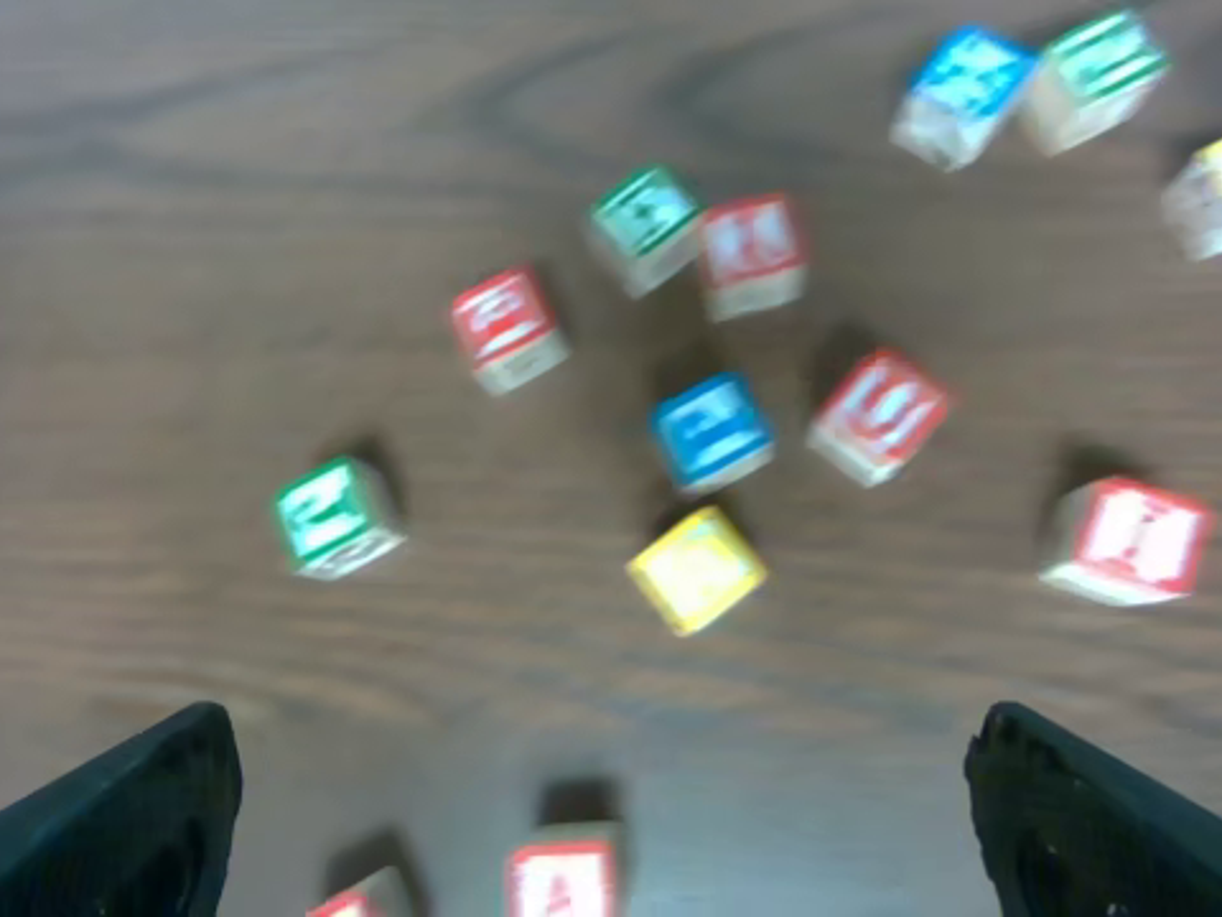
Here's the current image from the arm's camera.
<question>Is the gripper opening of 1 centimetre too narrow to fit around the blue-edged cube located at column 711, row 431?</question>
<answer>Yes</answer>
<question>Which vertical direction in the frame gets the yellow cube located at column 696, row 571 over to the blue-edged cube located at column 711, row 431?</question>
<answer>up</answer>
